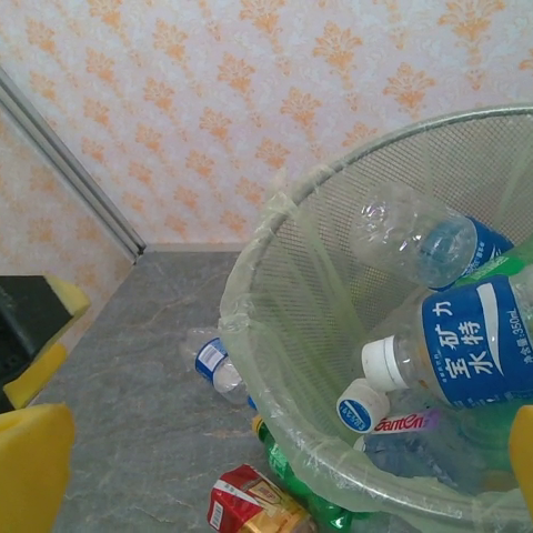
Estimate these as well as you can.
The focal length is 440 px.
the blue label at (483, 358) est. width (cm): 4.6
straight-line distance the small bottle at (406, 235) to the blue label at (483, 358) (cm): 12.5
